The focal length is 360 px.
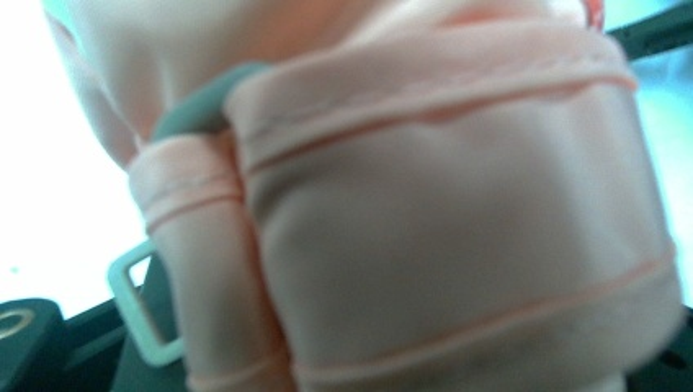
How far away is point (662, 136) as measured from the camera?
0.198 metres

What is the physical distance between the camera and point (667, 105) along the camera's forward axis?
203mm

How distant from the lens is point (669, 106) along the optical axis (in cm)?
20.3

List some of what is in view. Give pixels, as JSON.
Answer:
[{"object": "glove", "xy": [456, 229]}, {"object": "pale plastic buckle", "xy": [134, 302]}]

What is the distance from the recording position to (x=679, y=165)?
0.193m

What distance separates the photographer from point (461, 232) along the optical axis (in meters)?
0.051
